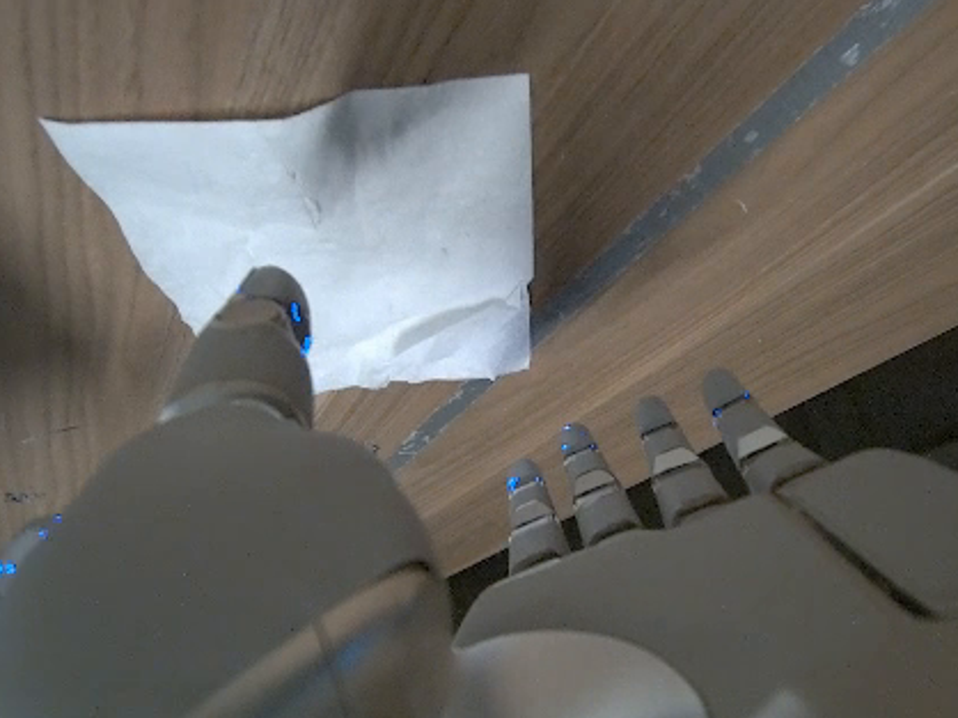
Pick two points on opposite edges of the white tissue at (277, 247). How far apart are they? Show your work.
Real size ≈ 15.0 cm
Opposite edges: (138, 261), (530, 223)
Size in pixels = √((530 − 138)² + (261 − 223)²) = 394 px
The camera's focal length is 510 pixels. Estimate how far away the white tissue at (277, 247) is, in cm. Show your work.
Depth = focal length × real size ÷ size in pixels = 510 × 15.0 ÷ 394 = 19.4 cm
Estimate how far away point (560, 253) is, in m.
0.236
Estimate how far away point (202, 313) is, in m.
0.214
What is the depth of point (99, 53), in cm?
14.2
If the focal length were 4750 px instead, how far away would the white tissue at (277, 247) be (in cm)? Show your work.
Depth = focal length × real size ÷ size in pixels = 4750 × 15.0 ÷ 394 = 180.8 cm
